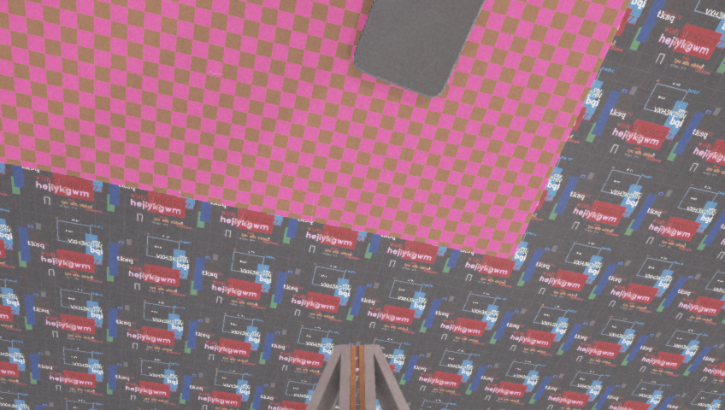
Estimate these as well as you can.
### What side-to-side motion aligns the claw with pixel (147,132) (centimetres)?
Left by 15.9 centimetres

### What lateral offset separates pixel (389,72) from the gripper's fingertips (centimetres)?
Right by 2.3 centimetres

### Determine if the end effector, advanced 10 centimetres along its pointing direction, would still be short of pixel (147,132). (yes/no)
Yes

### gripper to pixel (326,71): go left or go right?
Left

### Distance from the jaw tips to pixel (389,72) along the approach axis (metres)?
0.269 metres

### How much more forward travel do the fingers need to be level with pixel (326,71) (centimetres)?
27.7 centimetres

